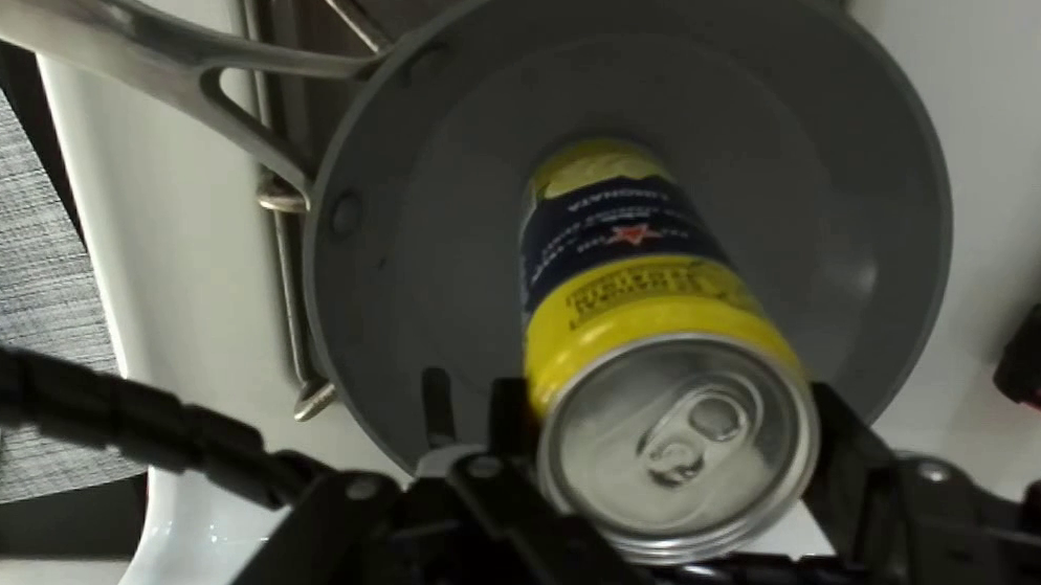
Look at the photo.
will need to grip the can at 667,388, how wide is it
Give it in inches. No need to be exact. 2 inches.
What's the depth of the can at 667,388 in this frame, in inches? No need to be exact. 6 inches.
